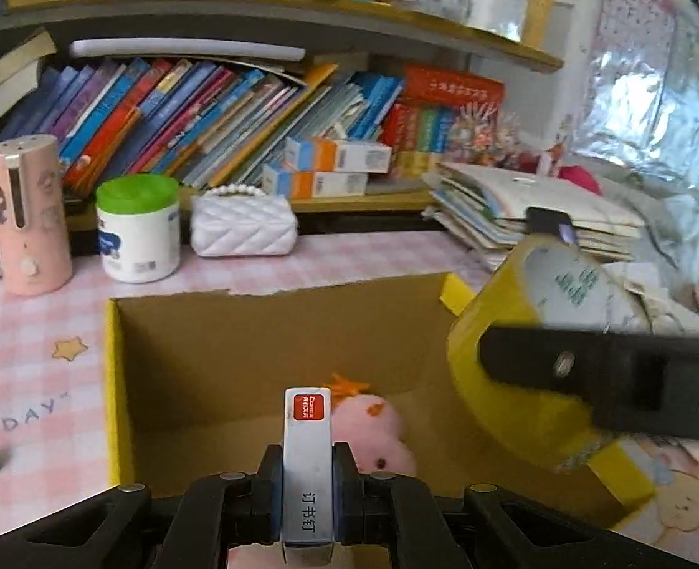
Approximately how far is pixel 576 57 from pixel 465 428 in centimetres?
70.1

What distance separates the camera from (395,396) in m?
0.378

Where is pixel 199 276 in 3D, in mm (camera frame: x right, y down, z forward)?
(-166, -11, 500)

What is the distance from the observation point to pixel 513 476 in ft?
0.906

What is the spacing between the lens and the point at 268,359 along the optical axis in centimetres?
30.6

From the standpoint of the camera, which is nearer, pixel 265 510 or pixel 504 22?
pixel 265 510

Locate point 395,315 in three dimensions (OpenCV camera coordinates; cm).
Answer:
(3.3, 2.2, 33.3)

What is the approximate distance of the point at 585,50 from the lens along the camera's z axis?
680 mm

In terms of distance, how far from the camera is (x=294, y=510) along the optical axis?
102 mm

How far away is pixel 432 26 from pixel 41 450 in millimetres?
667

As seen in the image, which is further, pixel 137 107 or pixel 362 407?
pixel 137 107

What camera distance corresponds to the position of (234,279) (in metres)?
0.507

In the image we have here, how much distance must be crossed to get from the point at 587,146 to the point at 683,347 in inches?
56.65

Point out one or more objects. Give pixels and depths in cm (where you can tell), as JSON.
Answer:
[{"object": "pink plush chick", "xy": [370, 430], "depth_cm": 28.0}, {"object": "pink cylinder", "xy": [28, 212], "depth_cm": 37.5}, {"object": "tape roll", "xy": [488, 405]}, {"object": "white purse", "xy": [243, 224], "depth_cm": 51.8}, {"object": "green-lidded jar", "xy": [137, 228], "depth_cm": 43.2}, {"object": "small grey staple box", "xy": [308, 468], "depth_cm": 11.1}]

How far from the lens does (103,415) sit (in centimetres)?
30.6

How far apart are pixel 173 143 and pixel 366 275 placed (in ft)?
1.019

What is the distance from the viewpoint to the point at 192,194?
1.800 ft

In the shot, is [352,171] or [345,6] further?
[352,171]
